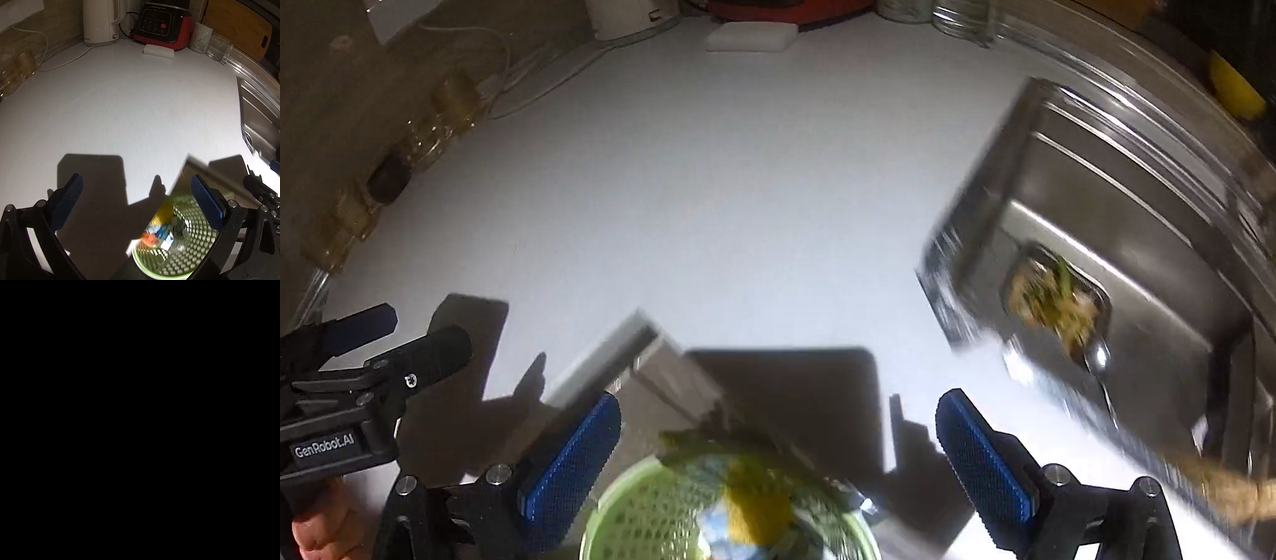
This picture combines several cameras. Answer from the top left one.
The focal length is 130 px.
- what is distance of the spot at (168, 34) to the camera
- Maybe 0.338 m.
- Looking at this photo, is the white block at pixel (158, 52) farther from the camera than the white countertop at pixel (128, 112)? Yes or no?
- yes
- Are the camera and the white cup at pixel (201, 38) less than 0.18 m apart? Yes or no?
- no
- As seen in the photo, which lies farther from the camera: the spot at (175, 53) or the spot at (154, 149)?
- It would be the spot at (175, 53).
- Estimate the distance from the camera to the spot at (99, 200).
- Around 0.153 m.
